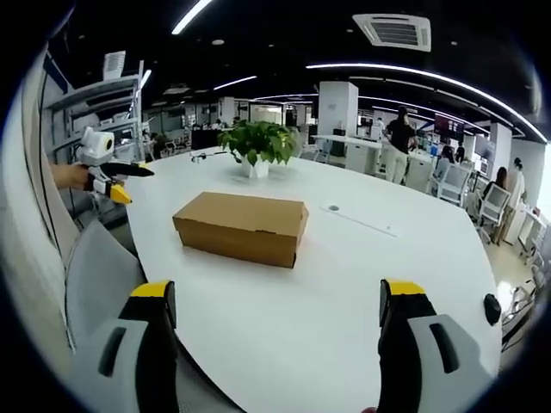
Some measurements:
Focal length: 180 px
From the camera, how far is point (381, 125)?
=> 14.8 feet.
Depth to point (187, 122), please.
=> 18.4 feet.
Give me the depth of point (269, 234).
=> 1.1 feet.
